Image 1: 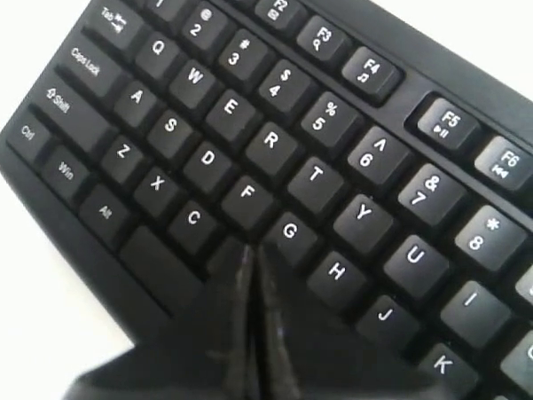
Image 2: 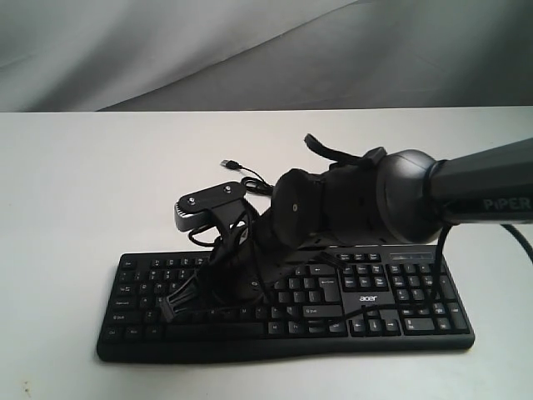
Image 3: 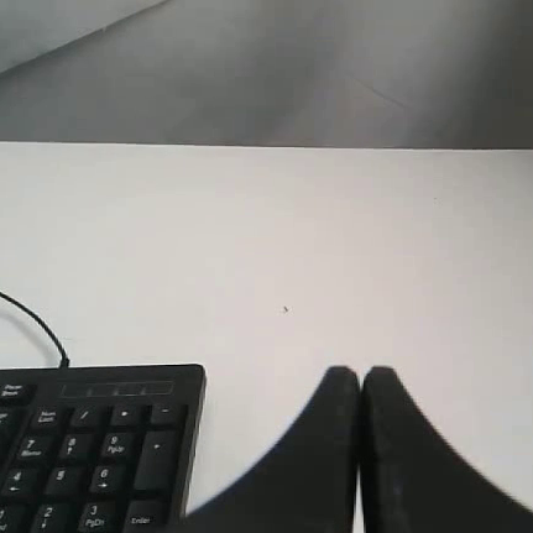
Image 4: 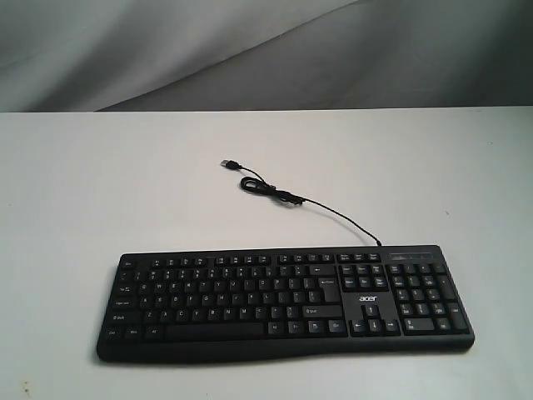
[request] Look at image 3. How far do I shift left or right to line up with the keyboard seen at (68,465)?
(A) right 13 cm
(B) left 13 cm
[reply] B
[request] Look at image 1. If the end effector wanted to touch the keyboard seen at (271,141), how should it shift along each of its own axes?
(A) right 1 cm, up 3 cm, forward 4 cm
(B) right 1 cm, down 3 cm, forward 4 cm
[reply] A
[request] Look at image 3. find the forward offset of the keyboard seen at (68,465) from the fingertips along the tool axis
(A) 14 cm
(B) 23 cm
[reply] A
